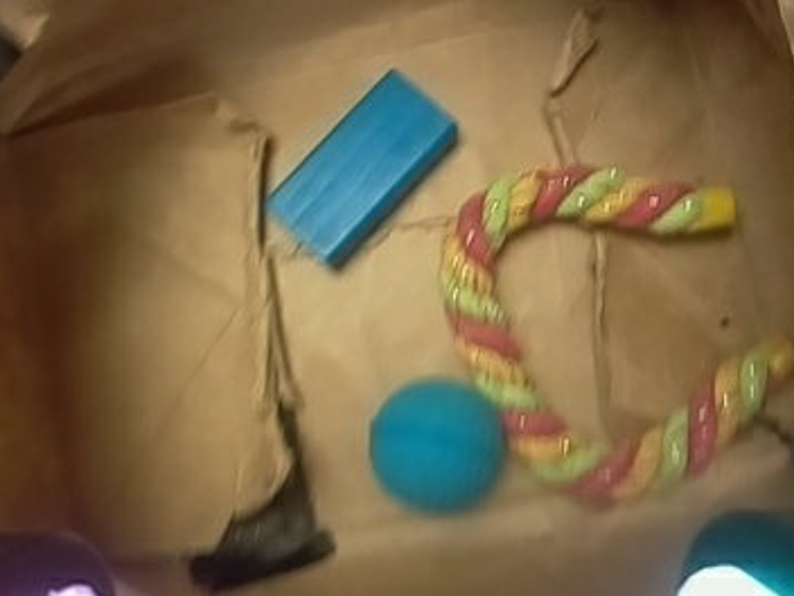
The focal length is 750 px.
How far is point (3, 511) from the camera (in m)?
0.226
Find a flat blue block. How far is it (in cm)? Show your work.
Location: (362, 170)
Opposite edges: (297, 240), (431, 99)
Size in pixels = √((431 − 297)² + (240 − 99)²) = 195 px
True size ≈ 6.2 cm
Depth = focal length × true size / size in pixels = 750 × 6.2 / 195 = 23.8 cm
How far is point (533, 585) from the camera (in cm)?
22.7
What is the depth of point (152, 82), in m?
0.255
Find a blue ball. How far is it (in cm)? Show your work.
Location: (438, 445)
Opposite edges: (371, 447), (506, 447)
Size in pixels = 506 − 371 = 135 px
True size ≈ 4.0 cm
Depth = focal length × true size / size in pixels = 750 × 4.0 / 135 = 22.2 cm
